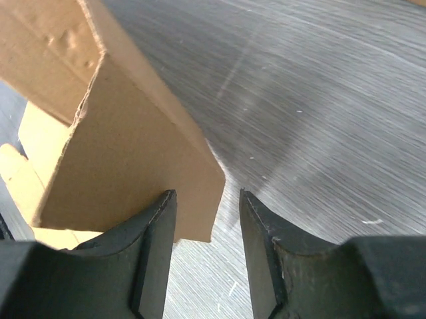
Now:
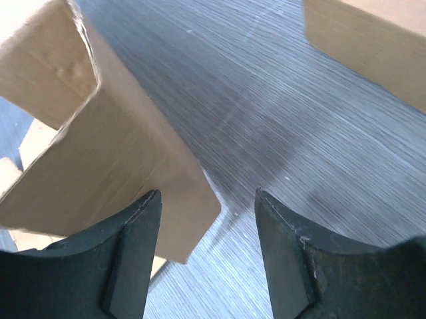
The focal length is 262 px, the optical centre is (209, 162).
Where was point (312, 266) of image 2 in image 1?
on the gripper
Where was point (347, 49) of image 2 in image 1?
out of view
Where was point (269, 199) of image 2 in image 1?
on the gripper
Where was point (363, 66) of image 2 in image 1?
out of view
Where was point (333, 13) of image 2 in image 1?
out of view
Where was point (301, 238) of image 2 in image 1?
on the gripper
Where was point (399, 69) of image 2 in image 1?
out of view
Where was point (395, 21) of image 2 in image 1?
out of view
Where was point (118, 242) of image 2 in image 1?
on the gripper
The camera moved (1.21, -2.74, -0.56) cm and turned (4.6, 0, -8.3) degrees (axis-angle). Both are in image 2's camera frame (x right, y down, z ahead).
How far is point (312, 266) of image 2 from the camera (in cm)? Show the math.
Same point in image 1: it moves with the camera, so can't triangulate
Depth ≈ 6.6 cm
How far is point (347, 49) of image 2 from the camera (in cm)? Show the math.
Same point in image 1: out of view, so can't triangulate
Depth ≈ 19.9 cm
